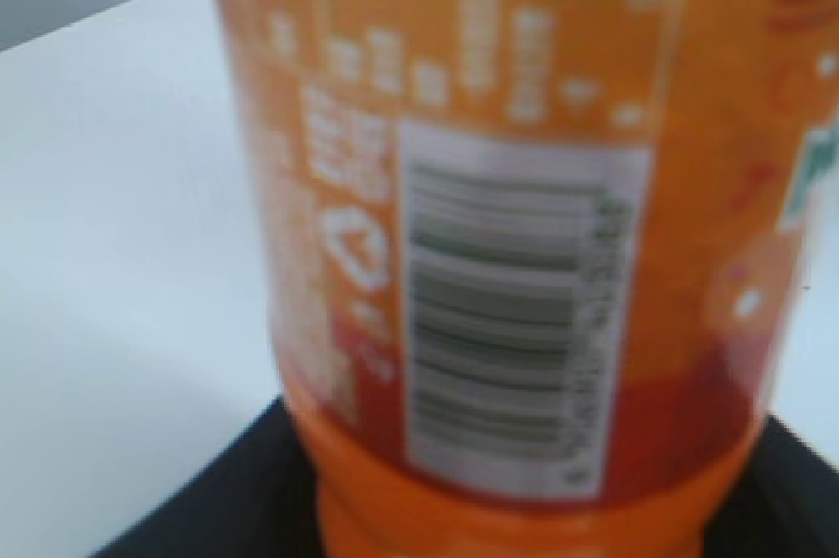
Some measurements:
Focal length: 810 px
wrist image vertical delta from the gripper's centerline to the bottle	6.3 centimetres up.
